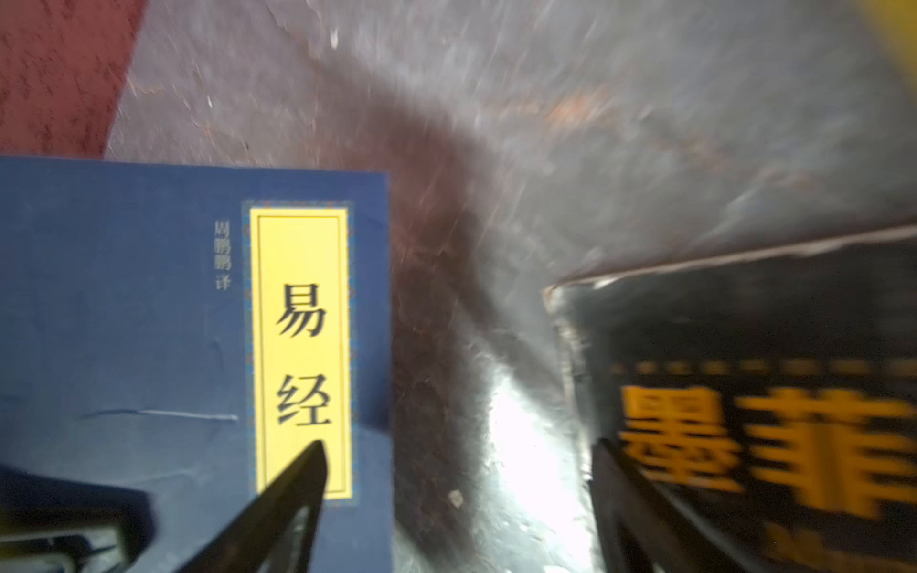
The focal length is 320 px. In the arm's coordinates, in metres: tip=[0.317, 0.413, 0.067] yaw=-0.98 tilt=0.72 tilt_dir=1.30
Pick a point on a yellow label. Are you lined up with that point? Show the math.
Yellow label: pixel (302, 357)
Spot straight below the gripper: (505, 412)
Gap right in the picture ≈ -0.047 m
Gap up in the picture ≈ 0.027 m
Picture right, in the arm's axes = (cos(yaw), sin(yaw)) = (cos(-0.98), sin(-0.98)) = (0.557, -0.830)
Picture up, in the arm's axes = (-sin(yaw), cos(yaw)) = (0.830, 0.557)
Move = gap right × picture right + gap up × picture up = -0.047 × (0.557, -0.830) + 0.027 × (0.830, 0.557) = (-0.004, 0.054) m
New position = tip + move = (0.317, 0.413) + (-0.004, 0.054) = (0.313, 0.467) m
Distance to move = √((-0.004)² + 0.054²) = 0.054 m
Lined up (within 0.02 m)? 0.054 ≥ 0.02, so no
